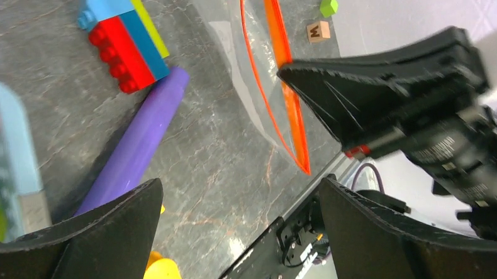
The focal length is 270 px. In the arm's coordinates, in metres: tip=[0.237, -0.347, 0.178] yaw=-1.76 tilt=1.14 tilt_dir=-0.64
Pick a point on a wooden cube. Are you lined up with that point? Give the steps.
Wooden cube: pixel (318, 31)
Spot straight below the gripper: (125, 179)
Error right in the picture ≈ 0.325 m
Error up in the picture ≈ 0.262 m
Picture right, in the arm's axes = (cos(yaw), sin(yaw)) = (cos(-1.76), sin(-1.76)) = (-0.188, -0.982)
Picture up, in the arm's axes = (-sin(yaw), cos(yaw)) = (0.982, -0.188)
Move = error right × picture right + error up × picture up = 0.325 × (-0.188, -0.982) + 0.262 × (0.982, -0.188) = (0.196, -0.368) m
Target = tip + move = (0.237, -0.347) + (0.196, -0.368) = (0.433, -0.715) m
Distance to move = √(0.196² + (-0.368)²) = 0.417 m
Lined up (within 0.02 m)? 0.417 ≥ 0.02, so no
